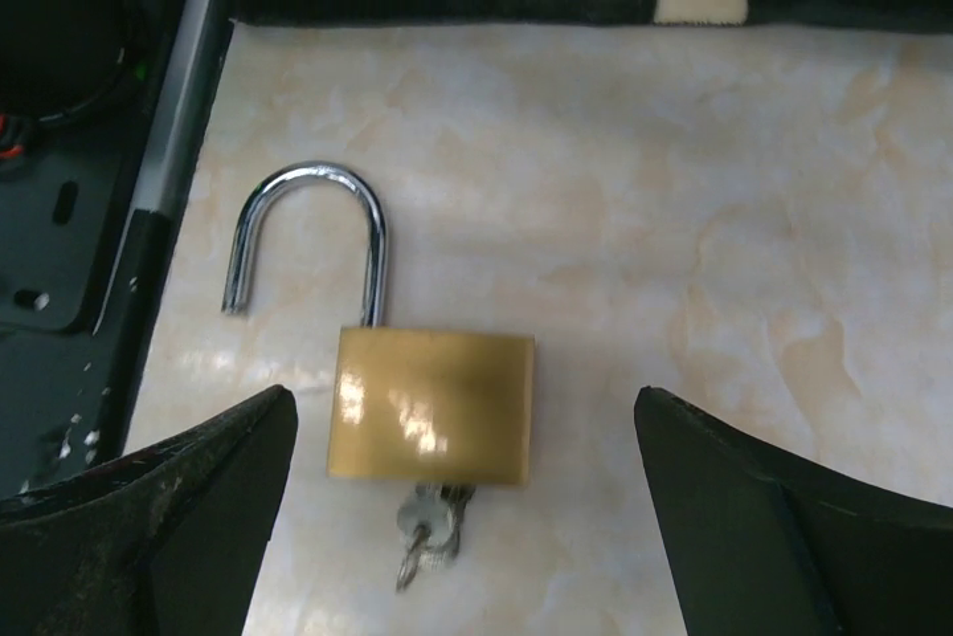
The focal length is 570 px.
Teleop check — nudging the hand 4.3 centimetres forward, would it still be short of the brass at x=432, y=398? No.
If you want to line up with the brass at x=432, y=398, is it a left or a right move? left
